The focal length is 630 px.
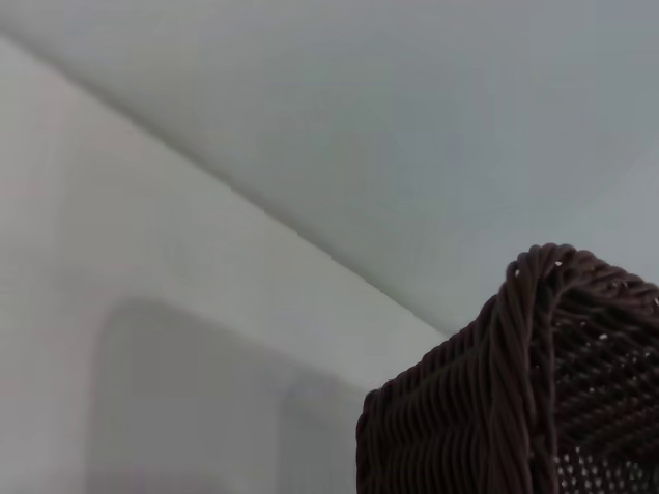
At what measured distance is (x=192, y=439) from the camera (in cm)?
29.5

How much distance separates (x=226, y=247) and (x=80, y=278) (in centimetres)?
12.3

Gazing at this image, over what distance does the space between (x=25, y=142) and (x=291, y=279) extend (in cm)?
20.1

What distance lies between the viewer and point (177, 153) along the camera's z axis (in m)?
0.42

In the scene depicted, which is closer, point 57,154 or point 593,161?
point 57,154

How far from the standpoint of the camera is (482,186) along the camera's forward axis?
1.616 feet

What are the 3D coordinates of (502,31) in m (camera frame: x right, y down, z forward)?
(0.104, -0.130, 0.384)

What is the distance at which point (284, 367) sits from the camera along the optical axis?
1.267ft

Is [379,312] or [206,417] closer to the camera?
[206,417]

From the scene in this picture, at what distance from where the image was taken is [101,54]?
0.37m

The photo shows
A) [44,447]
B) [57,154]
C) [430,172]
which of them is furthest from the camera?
[430,172]

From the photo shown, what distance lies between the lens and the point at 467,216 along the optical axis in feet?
1.71

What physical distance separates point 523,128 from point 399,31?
12.6 cm

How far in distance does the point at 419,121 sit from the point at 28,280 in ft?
0.89

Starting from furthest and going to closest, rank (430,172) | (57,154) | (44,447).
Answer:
(430,172) > (57,154) > (44,447)

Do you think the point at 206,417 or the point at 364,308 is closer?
the point at 206,417

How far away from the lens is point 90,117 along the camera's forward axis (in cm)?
36.1

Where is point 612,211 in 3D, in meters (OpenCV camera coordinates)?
(0.234, -0.029, 0.529)

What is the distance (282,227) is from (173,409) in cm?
21.1

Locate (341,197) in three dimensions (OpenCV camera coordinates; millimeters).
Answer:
(9, -39, 490)

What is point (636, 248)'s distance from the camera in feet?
1.87

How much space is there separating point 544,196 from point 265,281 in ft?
0.79

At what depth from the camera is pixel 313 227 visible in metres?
0.51
